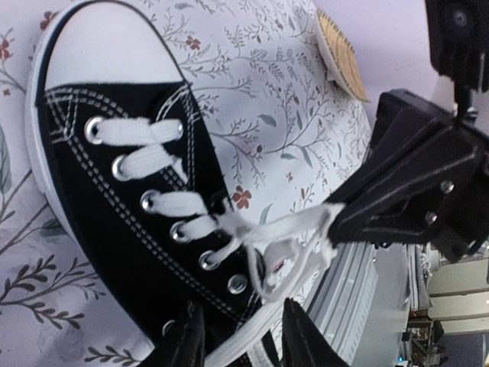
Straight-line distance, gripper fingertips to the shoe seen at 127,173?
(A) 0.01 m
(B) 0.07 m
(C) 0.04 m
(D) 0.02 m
B
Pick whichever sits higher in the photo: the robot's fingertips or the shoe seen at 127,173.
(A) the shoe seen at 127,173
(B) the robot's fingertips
A
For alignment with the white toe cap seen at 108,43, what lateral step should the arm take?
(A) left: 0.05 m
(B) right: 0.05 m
A
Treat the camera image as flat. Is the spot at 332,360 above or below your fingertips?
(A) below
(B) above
A
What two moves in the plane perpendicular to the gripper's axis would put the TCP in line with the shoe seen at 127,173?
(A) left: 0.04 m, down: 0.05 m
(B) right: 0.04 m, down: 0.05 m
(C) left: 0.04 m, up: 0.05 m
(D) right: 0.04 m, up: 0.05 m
C
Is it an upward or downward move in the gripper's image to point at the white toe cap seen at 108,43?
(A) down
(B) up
B
